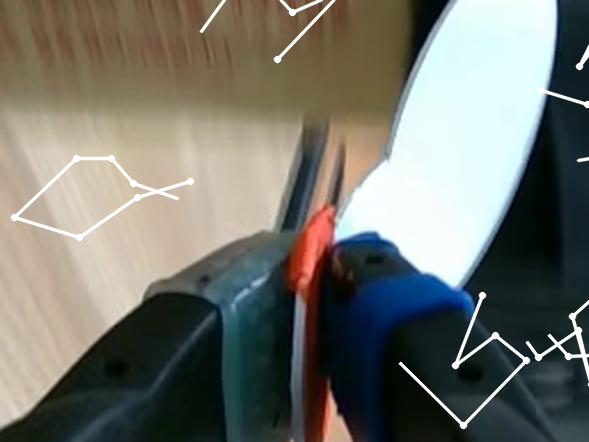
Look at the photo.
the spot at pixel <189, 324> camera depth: 9.0 cm
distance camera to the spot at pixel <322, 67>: 15.5 cm
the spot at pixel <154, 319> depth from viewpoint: 9.2 cm
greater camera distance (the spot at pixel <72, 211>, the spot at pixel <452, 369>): the spot at pixel <72, 211>
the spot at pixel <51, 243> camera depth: 23.5 cm
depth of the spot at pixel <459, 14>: 14.5 cm
